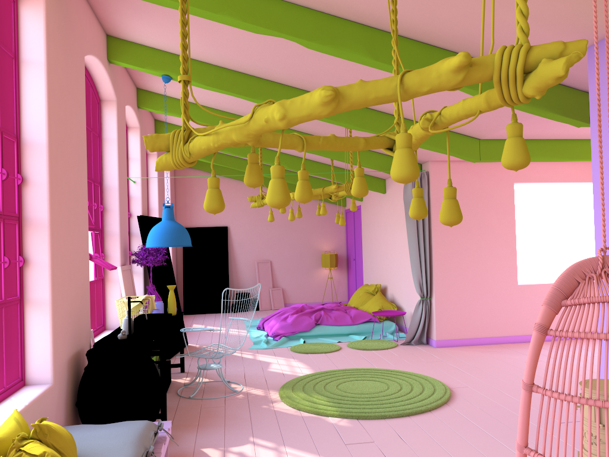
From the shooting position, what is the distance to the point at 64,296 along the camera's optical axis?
420 centimetres

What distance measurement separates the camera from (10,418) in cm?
299

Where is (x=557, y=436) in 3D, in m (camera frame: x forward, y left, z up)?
(1.78, -0.85, -0.68)

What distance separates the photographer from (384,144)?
3.08 metres

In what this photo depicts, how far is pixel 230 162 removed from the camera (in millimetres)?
11982

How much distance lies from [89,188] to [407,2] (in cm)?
395

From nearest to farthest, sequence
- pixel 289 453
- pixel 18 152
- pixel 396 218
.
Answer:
pixel 18 152, pixel 289 453, pixel 396 218

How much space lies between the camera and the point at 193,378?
6.79 m

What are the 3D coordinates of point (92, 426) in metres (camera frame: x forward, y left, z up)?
(3.62, 1.45, -1.31)

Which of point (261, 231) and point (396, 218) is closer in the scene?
point (396, 218)

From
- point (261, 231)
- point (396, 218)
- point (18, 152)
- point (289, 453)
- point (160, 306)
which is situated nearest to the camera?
point (18, 152)

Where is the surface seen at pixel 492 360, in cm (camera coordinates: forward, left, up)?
(729, -260, -174)

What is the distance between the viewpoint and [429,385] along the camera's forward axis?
5.90 m

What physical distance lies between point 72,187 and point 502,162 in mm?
3720

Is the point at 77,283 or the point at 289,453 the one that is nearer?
the point at 289,453

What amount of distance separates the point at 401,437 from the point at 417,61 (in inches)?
126

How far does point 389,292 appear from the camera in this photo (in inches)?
417

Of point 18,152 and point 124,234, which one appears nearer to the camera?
point 18,152

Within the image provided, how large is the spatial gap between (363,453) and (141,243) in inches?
208

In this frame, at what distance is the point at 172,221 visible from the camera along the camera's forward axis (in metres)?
6.05

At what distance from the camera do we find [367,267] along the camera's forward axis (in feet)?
40.0

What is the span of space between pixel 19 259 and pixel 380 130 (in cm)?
424

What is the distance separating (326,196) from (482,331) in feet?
10.8
